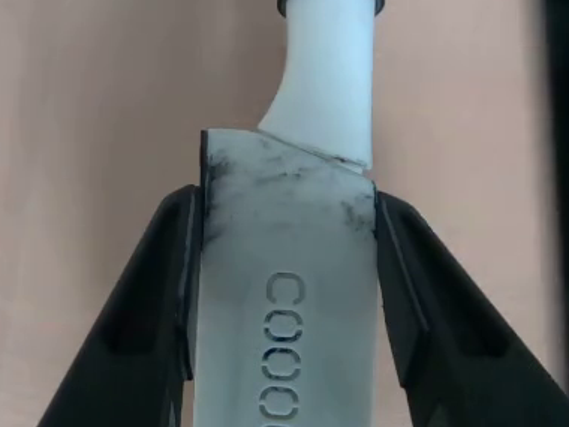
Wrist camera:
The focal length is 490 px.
- Range to the spot at pixel 172,113?
- 20.0 centimetres from the camera.
- If I drew a straight line from the spot at pixel 98,87 to the spot at pixel 54,271, how long would it be?
- They're about 7.8 centimetres apart.
- Could you estimate how far the spot at pixel 304,129 is from the camera?
- The spot at pixel 304,129 sits about 13.1 centimetres away.
- If you measured from the camera, would the spot at pixel 114,48 or the spot at pixel 334,141 be closer?
- The spot at pixel 334,141 is closer.
- What's the range from the camera to the spot at pixel 54,271?
- I'd say 17.6 centimetres.
